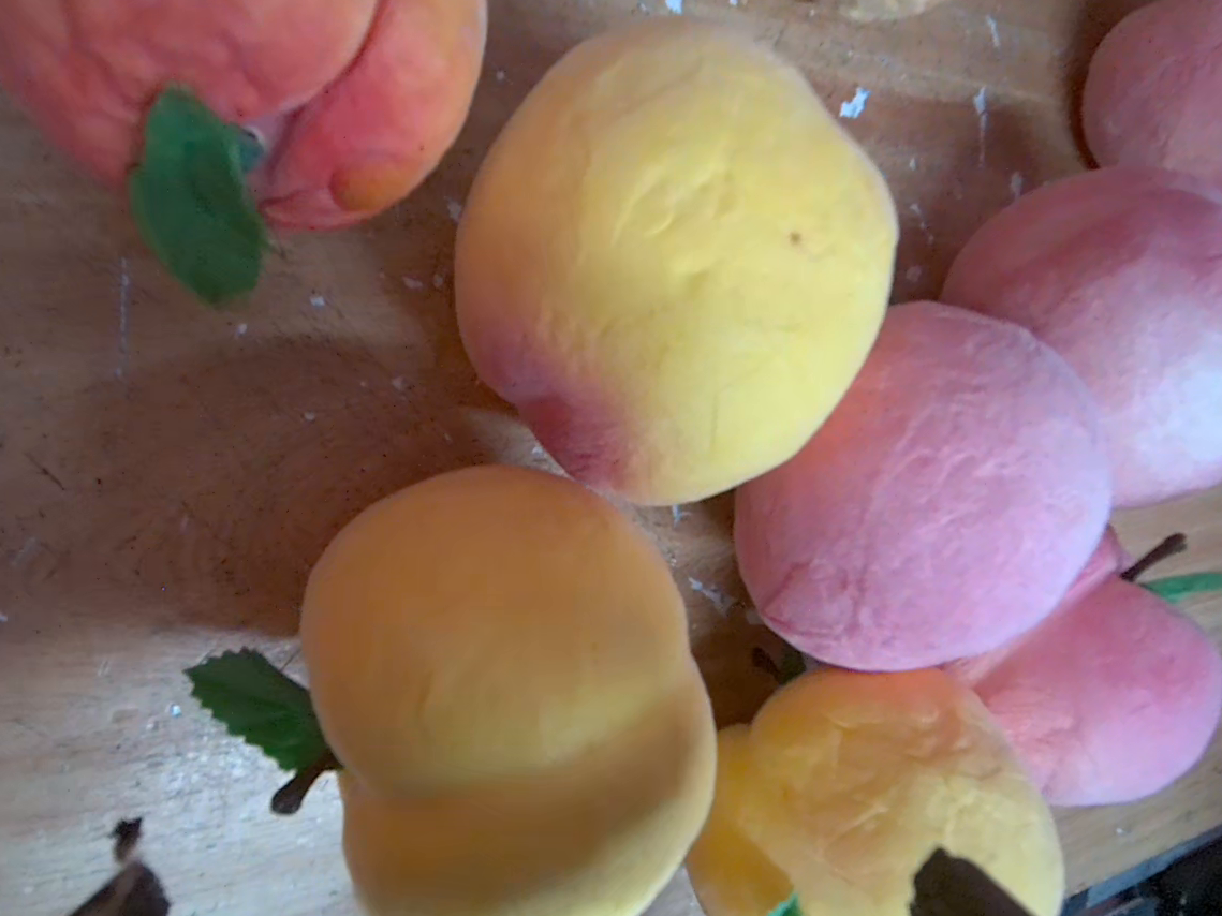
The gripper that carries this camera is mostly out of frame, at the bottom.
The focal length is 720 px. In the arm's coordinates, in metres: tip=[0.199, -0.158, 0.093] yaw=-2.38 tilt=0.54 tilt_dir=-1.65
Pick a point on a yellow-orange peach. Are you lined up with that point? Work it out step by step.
Yellow-orange peach: at (513, 718)
Spot straight below the gripper: (490, 864)
Offset right in the picture ≈ 0.004 m
Offset up in the picture ≈ 0.019 m
Picture right, in the arm's axes = (cos(yaw), sin(yaw)) = (cos(-2.38), sin(-2.38)) = (-0.724, -0.690)
Picture up, in the arm's axes = (-sin(yaw), cos(yaw)) = (0.690, -0.724)
Move = offset right × picture right + offset up × picture up = 0.004 × (-0.724, -0.690) + 0.019 × (0.690, -0.724) = (0.010, -0.017) m
New position = tip + move = (0.199, -0.158) + (0.010, -0.017) = (0.209, -0.175) m
Length of the move = √(0.010² + (-0.017)²) = 0.01972 m
Lined up (within 0.02 m)? 0.01972 < 0.02, so yes
